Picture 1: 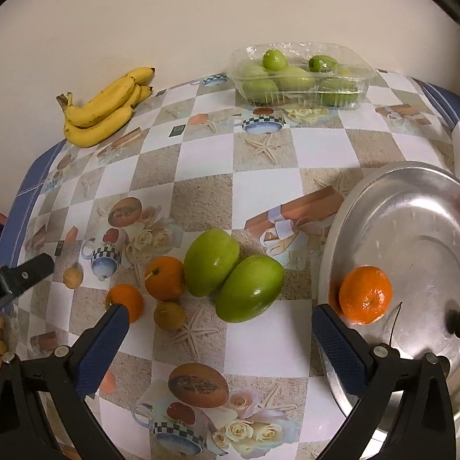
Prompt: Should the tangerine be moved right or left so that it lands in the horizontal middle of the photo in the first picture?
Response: Left.

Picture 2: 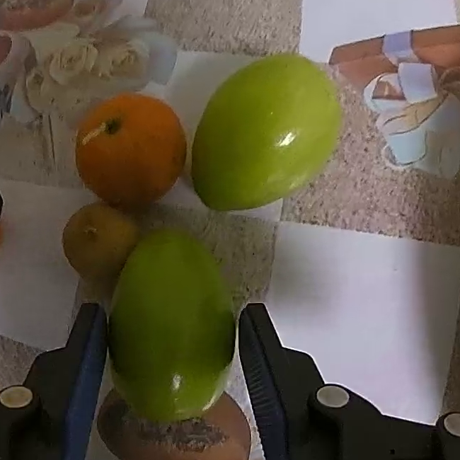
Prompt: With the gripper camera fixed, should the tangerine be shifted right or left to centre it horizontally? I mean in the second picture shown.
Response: Right.

